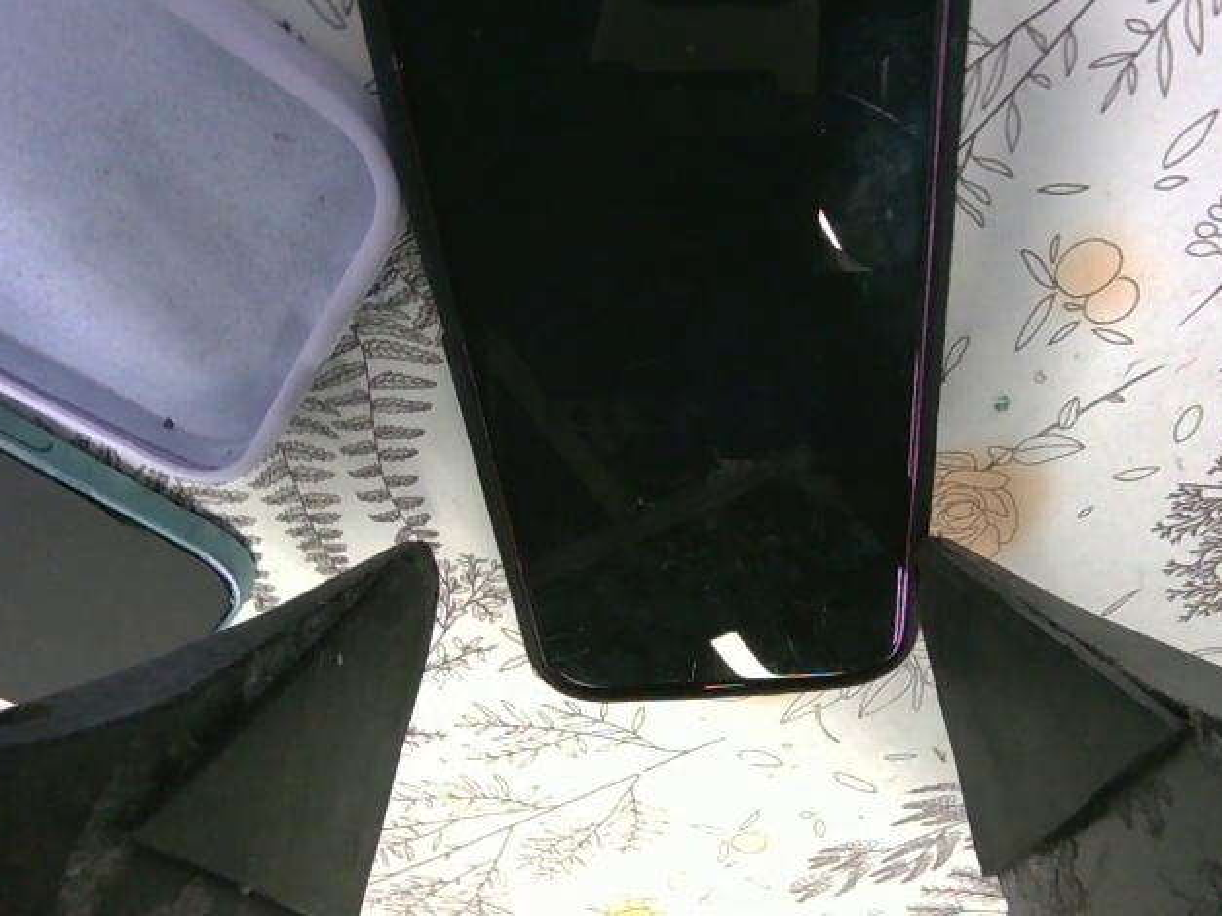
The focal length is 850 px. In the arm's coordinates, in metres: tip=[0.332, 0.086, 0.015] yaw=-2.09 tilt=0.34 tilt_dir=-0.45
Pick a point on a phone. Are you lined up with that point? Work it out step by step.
Phone: at (667, 137)
Where the gripper would land: (674, 550)
Gap right in the image ≈ 0.000 m
Gap up in the image ≈ 0.071 m
Image right, in the arm's axes = (cos(yaw), sin(yaw)) = (cos(-2.09), sin(-2.09)) = (-0.496, -0.868)
Image up, in the arm's axes = (-sin(yaw), cos(yaw)) = (0.868, -0.496)
Move = gap right * image right + gap up * image up = 0.000 * (-0.496, -0.868) + 0.071 * (0.868, -0.496) = (0.062, -0.035) m
New position = tip + move = (0.332, 0.086) + (0.062, -0.035) = (0.394, 0.051) m
Distance to move = sqrt(0.062^2 + (-0.035)^2) = 0.071 m
Lined up (within 0.02 m)? 0.071 >= 0.02, so no
